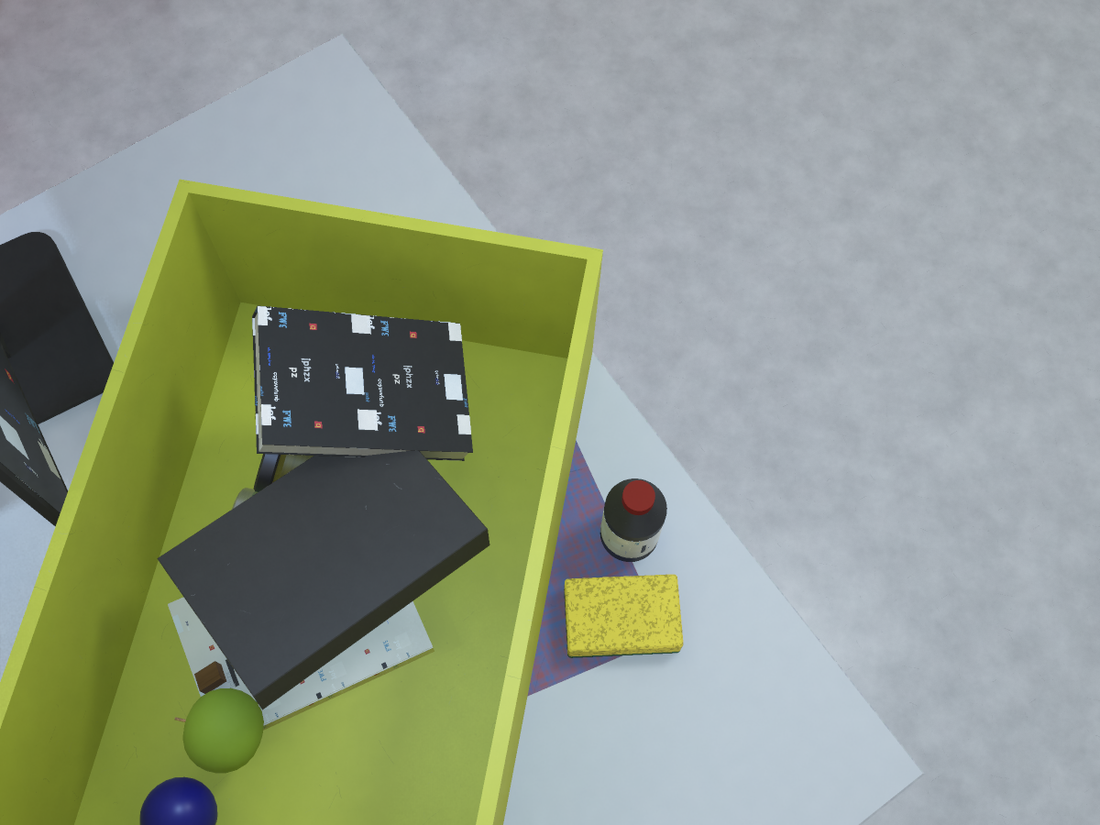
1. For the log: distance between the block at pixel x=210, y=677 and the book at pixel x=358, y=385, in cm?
31.3 cm
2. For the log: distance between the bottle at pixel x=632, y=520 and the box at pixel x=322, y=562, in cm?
29.1 cm
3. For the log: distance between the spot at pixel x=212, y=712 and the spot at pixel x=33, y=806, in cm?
16.0 cm
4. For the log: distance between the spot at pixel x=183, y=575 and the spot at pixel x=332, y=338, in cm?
24.2 cm
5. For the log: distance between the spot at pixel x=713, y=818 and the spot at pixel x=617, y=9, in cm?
169.5 cm
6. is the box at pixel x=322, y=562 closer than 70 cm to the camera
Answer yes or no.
no
